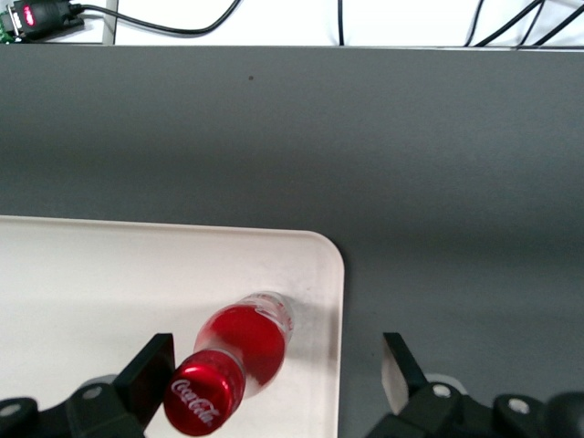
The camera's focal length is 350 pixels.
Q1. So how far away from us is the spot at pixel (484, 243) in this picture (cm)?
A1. approximately 31.7 cm

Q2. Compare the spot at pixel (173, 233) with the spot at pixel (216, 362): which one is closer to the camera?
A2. the spot at pixel (216, 362)

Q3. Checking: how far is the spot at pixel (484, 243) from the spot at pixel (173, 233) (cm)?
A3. approximately 28.5 cm

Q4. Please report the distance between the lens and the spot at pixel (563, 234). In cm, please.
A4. approximately 31.6 cm

